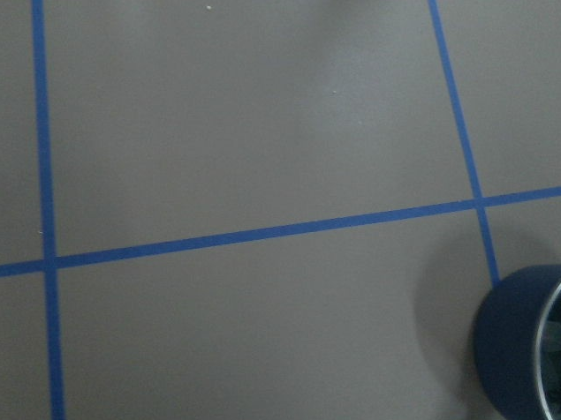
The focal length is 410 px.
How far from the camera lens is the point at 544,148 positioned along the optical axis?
441 mm

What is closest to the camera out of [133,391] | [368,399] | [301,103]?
[133,391]

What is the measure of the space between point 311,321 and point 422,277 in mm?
117

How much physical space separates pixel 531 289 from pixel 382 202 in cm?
14.5

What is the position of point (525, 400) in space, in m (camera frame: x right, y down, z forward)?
(0.189, 0.147, 0.313)

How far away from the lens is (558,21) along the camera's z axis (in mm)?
471

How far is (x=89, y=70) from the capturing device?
0.368 m

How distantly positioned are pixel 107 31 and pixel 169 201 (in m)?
0.169

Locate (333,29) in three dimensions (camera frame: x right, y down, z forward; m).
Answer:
(0.054, -0.184, 0.418)

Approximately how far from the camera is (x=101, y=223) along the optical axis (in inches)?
13.74

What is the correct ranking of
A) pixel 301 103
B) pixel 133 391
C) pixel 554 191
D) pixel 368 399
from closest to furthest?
pixel 133 391 < pixel 368 399 < pixel 301 103 < pixel 554 191

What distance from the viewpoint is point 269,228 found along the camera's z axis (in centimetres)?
37.4

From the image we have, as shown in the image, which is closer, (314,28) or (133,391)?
(133,391)

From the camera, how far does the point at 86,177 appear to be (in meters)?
0.353

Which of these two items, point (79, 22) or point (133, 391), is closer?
point (133, 391)

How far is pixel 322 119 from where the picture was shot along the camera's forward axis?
15.76 inches

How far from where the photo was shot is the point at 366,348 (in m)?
0.372

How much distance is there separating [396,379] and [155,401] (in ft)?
0.691

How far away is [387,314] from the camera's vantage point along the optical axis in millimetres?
381

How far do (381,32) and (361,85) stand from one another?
0.213 feet

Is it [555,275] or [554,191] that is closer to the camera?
[555,275]

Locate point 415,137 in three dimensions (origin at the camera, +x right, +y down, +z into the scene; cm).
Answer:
(13.7, -7.4, 41.5)

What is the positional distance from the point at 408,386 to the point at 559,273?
0.161 meters
